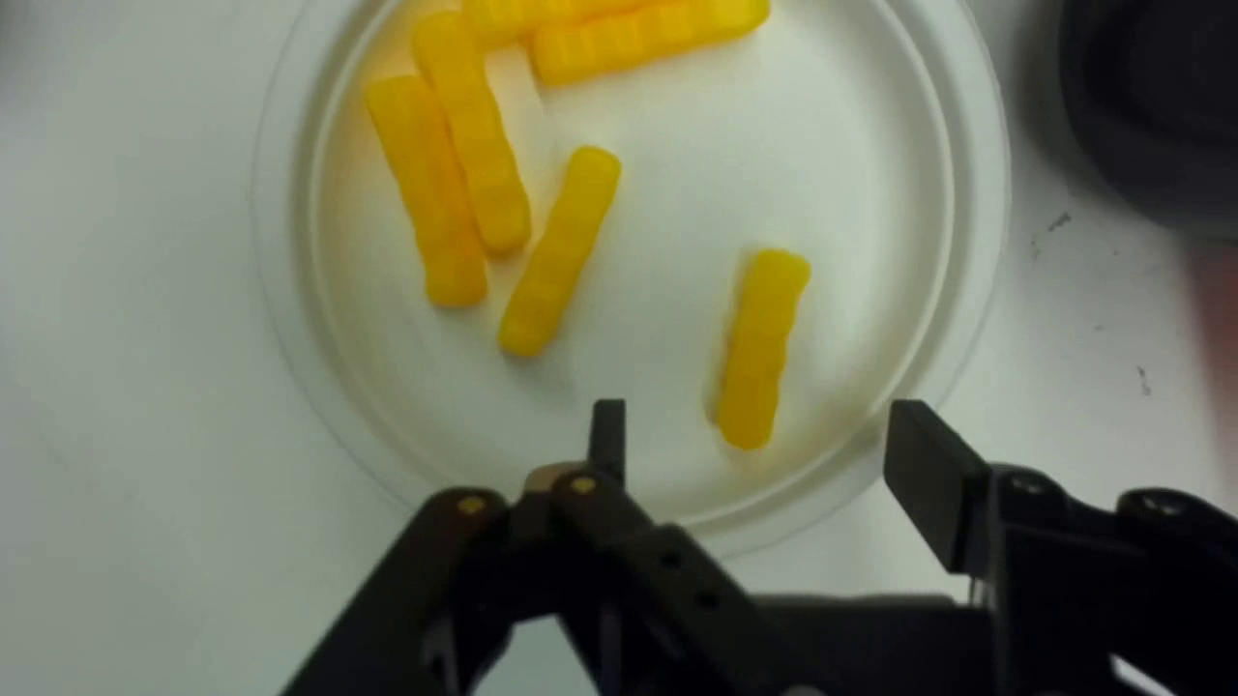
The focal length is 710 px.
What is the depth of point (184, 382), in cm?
18.1
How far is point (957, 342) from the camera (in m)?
0.177
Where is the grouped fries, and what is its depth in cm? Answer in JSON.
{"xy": [559, 252], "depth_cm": 16.8}
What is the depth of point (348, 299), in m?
0.171
